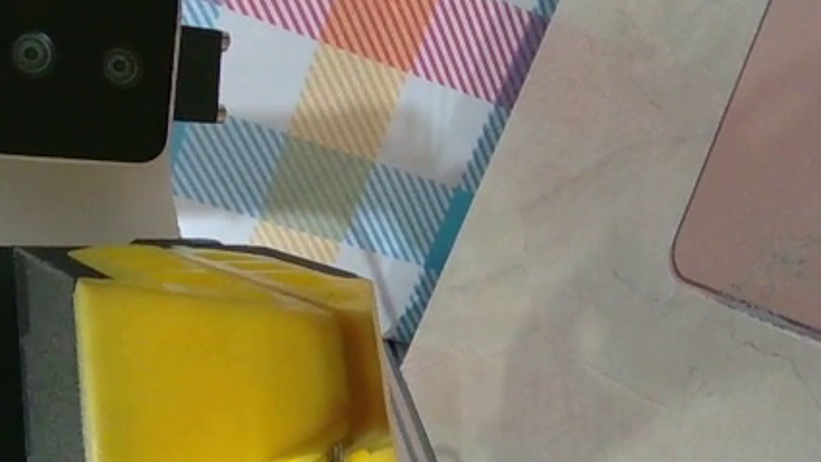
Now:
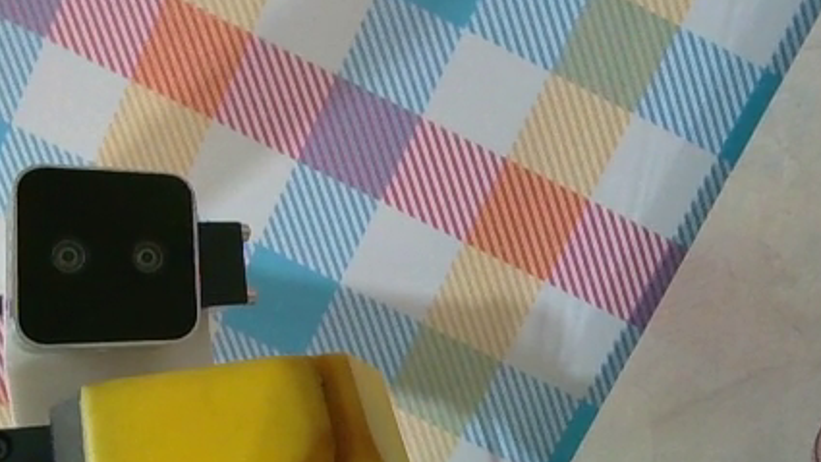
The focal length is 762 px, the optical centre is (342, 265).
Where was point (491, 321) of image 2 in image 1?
[358, 122]
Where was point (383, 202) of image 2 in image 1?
[225, 6]
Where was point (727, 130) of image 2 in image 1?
out of view
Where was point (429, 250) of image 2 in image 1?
[283, 54]
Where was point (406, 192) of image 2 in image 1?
out of view
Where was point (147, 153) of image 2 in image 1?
out of view
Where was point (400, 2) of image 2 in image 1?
out of view
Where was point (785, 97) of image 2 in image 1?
out of view
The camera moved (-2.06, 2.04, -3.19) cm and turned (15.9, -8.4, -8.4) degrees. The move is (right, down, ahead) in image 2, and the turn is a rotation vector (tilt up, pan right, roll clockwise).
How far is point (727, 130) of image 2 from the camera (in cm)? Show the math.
In image 1: out of view, so can't triangulate
Estimated depth ≈ 69.7 cm
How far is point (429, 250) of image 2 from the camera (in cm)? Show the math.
In image 1: (283, 54)
Lens distortion: small
Without the rotation = (283, 54) rotated by (-15.9, 8.4, 8.4) degrees = (410, 272)
Disparity in y = 272 - 250 = 22 px
Pixels from centre = 272 - 265 = 7 px
Depth = (focal length × move down - pixels from centre × move ahead) / disparity = (762 × 2.04 - 7 × (-3.19)) / 22 = (1554.48 - (-22.33)) / 22 = 1576.81 / 22 = 71.7 cm
